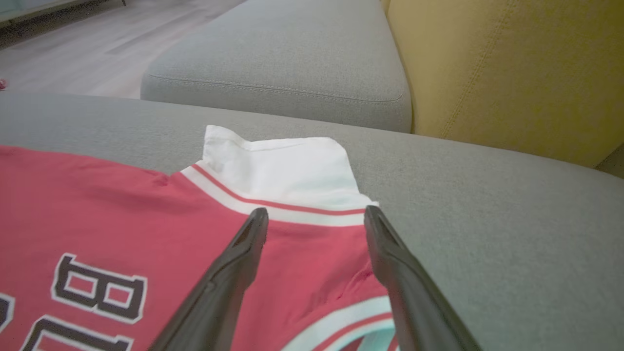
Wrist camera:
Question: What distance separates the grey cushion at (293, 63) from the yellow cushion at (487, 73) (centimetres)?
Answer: 32.2 cm

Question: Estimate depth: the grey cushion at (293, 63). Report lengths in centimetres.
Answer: 46.0 cm

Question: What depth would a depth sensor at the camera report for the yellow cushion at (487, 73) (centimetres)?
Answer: 32.5 cm

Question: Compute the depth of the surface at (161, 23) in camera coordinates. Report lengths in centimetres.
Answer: 187.1 cm

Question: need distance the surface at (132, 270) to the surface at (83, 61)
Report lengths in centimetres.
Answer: 187.6 cm

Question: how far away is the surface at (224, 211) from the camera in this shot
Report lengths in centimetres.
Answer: 17.5 cm

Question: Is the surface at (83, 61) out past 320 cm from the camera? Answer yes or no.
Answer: no

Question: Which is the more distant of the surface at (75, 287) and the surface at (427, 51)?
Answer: the surface at (427, 51)

